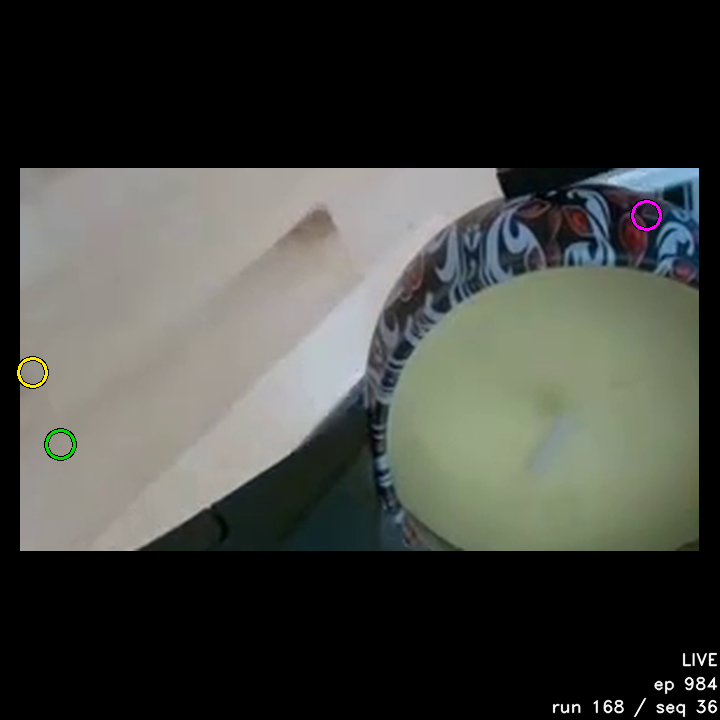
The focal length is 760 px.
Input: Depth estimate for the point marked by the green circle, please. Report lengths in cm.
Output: 28 cm
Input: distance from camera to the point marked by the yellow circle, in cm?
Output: 27 cm
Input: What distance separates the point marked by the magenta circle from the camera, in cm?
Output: 9 cm
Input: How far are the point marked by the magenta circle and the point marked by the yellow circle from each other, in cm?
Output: 22 cm
